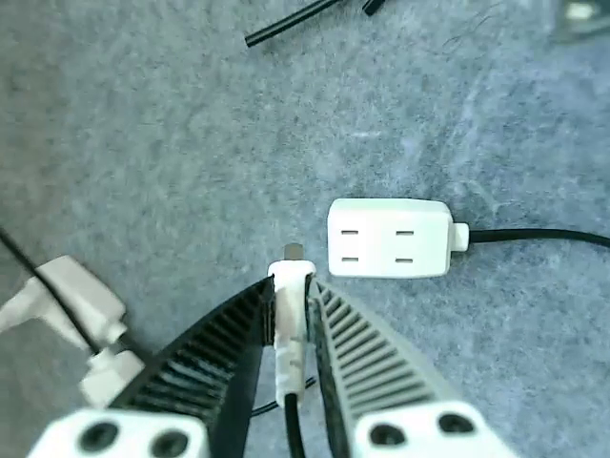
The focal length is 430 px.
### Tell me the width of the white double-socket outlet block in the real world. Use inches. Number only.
1.4

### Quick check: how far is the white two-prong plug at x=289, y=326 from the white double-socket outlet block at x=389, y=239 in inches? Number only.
2.5

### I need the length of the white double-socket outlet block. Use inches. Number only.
2.2

